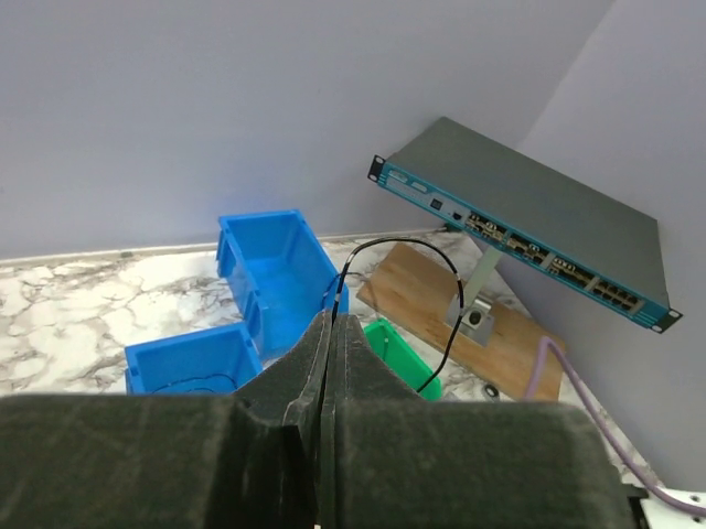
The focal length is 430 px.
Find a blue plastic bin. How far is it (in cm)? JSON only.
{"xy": [278, 270], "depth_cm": 83.5}
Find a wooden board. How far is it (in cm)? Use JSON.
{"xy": [410, 289], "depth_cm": 90.8}
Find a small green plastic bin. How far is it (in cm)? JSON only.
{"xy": [393, 349], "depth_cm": 72.9}
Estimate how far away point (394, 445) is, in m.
0.03
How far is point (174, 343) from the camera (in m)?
0.54
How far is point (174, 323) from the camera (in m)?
0.69
